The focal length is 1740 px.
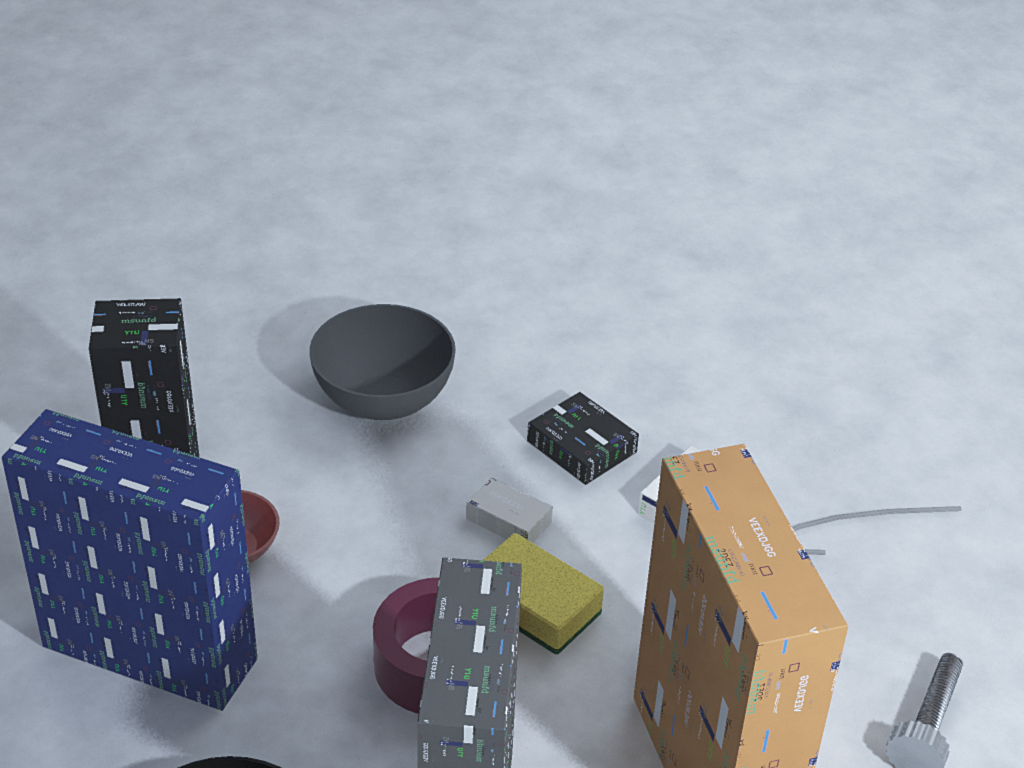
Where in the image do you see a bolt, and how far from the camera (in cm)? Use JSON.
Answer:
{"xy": [924, 732], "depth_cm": 138.1}

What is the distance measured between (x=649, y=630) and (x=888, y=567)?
309 millimetres

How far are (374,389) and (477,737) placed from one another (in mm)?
633

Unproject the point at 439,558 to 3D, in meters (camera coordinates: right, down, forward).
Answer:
(-0.065, 0.157, 1.572)

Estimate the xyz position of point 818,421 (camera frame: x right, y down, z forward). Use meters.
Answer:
(0.304, 0.037, 1.729)

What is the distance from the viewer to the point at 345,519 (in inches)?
63.21

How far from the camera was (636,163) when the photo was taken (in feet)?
6.782

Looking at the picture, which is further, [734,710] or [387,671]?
[387,671]

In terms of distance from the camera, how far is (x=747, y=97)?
218.8 centimetres

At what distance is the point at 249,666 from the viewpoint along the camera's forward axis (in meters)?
1.463

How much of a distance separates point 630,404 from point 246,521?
404 mm

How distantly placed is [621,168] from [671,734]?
0.870 metres

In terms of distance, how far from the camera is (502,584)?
124.9 centimetres

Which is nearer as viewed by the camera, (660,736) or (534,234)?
(660,736)

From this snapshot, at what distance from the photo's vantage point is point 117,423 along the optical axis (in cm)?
153.6

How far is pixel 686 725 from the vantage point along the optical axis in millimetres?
1326

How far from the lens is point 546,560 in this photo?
1.526m
